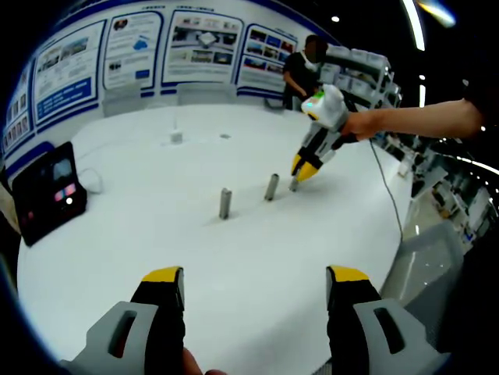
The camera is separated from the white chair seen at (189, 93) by 852mm.
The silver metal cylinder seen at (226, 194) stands 55mm high.
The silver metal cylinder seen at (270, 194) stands 53mm high.
